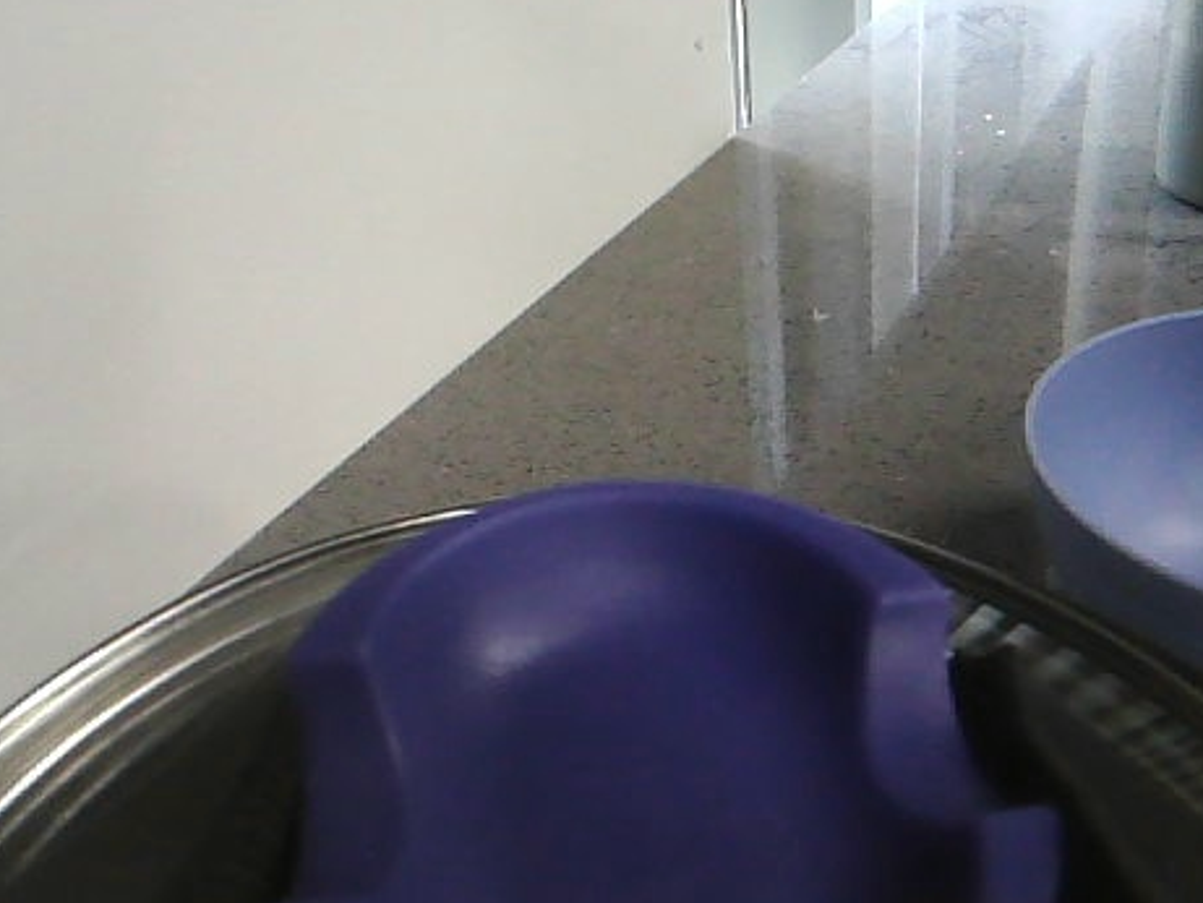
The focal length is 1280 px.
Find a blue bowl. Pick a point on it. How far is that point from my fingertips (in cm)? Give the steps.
Where the fingertips would meet: pixel (650, 735), depth ~ 11.6 cm
Blue bowl: pixel (643, 786), depth ~ 11.0 cm
Ahead = object depth - fingertip depth = 11.0 - 11.6 = -0.6 cm
Right of the fingertips ~ -0.1 cm
Down from the fingertips ~ 0.2 cm
Straight-line distance = sqrt(ahead**2 + right**2 + down**2) = sqrt((-0.6)**2 + (-0.1)**2 + 0.2**2) = 0.6 cm
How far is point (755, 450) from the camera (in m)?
0.476
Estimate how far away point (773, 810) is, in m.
0.108
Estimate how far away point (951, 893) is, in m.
0.098
